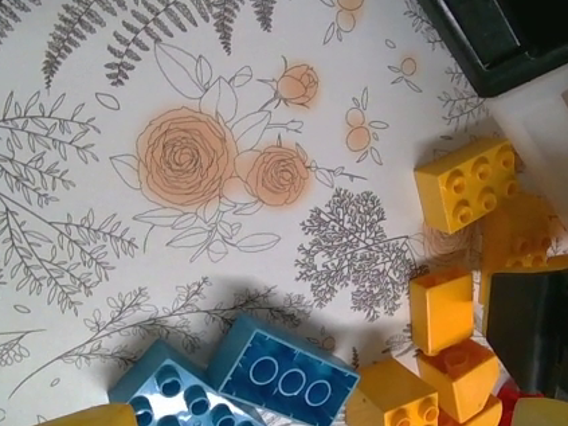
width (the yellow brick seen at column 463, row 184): 3 cm.
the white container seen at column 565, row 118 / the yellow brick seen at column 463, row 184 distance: 6 cm.
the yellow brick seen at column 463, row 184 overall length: 5 cm.
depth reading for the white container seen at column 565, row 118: 24 cm.
